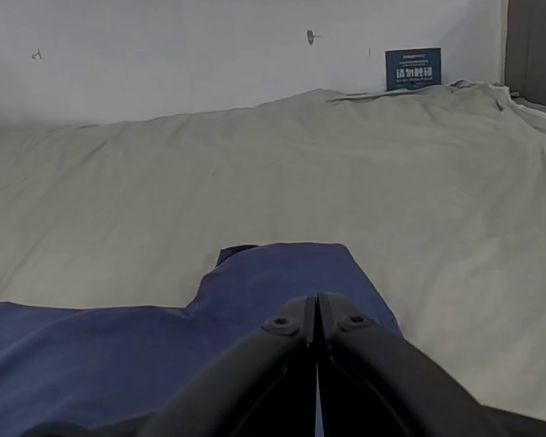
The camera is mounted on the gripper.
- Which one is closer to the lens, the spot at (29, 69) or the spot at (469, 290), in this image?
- Out of the spot at (29, 69) and the spot at (469, 290), closest to the camera is the spot at (469, 290).
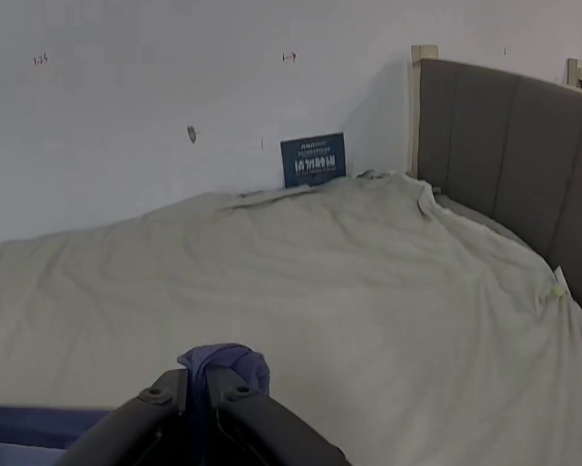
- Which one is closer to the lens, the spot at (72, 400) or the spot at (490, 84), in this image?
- Out of the spot at (72, 400) and the spot at (490, 84), closest to the camera is the spot at (72, 400).
